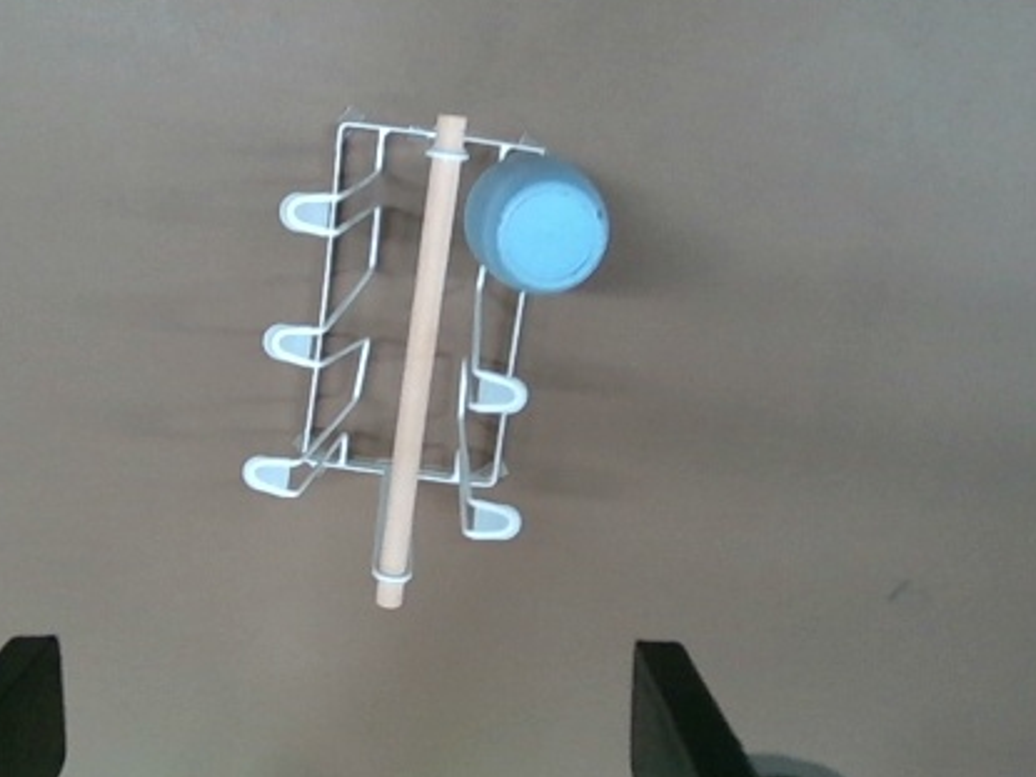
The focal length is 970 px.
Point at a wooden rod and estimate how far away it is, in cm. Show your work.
Position in the image: (445, 153)
Edges: (387, 608), (452, 115)
Span in pixels = sqrt((452 - 387)**2 + (608 - 115)**2) = 497 px
True span ~ 25.1 cm
Depth = focal length * true span / span in pixels = 970 * 25.1 / 497 = 49.0 cm
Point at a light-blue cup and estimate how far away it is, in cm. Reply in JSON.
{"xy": [535, 216], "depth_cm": 46.6}
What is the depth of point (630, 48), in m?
0.599
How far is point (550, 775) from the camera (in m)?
0.718
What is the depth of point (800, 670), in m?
0.691
